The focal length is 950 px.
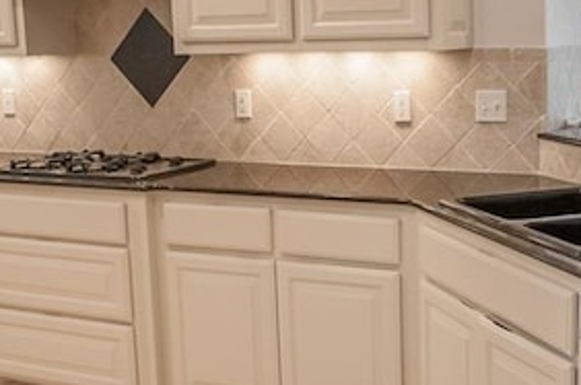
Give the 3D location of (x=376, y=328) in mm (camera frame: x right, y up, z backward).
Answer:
(285, -452, -3145)

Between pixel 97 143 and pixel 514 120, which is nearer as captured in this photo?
pixel 514 120

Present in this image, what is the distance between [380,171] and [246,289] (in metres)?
0.68

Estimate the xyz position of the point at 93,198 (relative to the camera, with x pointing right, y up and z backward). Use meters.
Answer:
(-0.74, -0.02, -3.70)

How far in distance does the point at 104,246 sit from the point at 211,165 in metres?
0.54

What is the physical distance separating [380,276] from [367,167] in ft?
2.29

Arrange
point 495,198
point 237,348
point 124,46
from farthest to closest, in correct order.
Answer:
point 124,46 > point 237,348 > point 495,198

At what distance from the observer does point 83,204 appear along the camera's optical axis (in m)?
3.72

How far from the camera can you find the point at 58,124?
4.50 meters

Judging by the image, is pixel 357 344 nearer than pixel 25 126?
Yes

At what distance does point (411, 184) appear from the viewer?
3.28m

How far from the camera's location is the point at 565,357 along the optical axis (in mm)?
2199

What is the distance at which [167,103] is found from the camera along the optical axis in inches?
165

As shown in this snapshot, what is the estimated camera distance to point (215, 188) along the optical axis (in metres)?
3.41

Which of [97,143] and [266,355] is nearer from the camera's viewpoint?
[266,355]

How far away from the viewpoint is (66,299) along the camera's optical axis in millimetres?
3855

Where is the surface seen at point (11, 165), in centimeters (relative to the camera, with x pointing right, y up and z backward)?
(-115, 11, -410)

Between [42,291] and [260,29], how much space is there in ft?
4.53

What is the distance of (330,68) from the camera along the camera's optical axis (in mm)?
3745

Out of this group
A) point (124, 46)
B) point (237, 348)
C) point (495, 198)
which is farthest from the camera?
point (124, 46)

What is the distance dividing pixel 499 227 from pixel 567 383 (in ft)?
1.59

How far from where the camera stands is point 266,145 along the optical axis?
396 centimetres

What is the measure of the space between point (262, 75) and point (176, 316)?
3.39 ft
